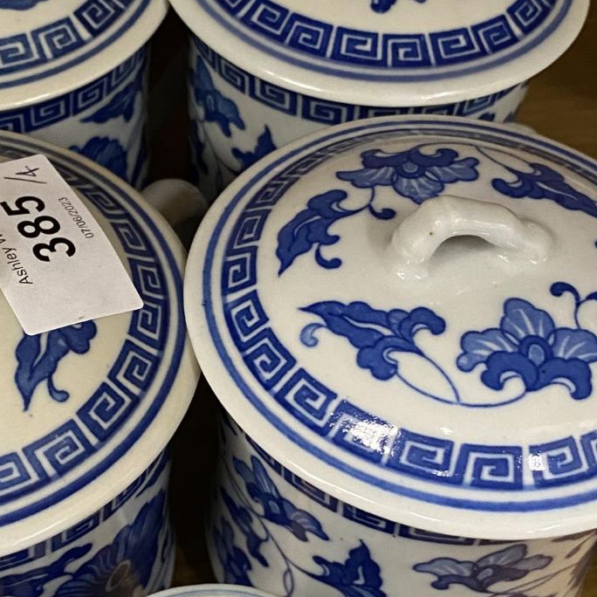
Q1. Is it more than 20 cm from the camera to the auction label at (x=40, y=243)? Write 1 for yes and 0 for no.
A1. 1

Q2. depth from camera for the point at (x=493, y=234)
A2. Maybe 29.9 cm.

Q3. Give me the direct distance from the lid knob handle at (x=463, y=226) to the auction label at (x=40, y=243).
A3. It comes to 7.2 cm.

